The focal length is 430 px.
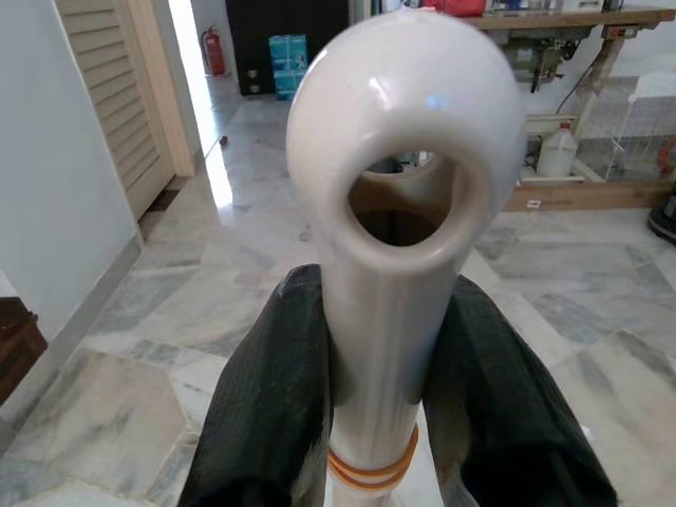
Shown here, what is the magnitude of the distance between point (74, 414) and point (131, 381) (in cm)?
13.8

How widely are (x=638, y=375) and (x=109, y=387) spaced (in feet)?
4.369

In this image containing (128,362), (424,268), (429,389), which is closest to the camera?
(424,268)

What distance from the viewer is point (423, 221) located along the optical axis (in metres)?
0.066

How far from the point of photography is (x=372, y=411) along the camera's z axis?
3.35 inches

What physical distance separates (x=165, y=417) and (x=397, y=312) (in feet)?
3.654

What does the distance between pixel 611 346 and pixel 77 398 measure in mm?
1385

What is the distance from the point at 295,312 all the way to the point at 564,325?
1327mm

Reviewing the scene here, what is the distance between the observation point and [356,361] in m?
0.074

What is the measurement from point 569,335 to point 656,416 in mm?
270

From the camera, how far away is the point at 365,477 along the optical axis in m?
0.104

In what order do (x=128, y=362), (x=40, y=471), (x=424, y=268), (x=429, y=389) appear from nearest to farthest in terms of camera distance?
(x=424, y=268), (x=429, y=389), (x=40, y=471), (x=128, y=362)

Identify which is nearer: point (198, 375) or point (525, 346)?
point (525, 346)

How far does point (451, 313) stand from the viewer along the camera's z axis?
79 mm

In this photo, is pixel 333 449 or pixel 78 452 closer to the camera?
pixel 333 449

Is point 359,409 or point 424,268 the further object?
point 359,409

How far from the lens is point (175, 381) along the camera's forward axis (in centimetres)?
110.5

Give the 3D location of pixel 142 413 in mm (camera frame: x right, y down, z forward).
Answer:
(-480, 387, 1030)

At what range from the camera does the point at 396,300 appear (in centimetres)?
6.3

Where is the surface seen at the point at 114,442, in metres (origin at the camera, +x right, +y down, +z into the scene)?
(-0.515, 0.430, 0.972)

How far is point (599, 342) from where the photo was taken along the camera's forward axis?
1.159 meters

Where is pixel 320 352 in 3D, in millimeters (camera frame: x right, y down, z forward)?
(-3, 16, 67)

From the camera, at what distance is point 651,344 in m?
1.149
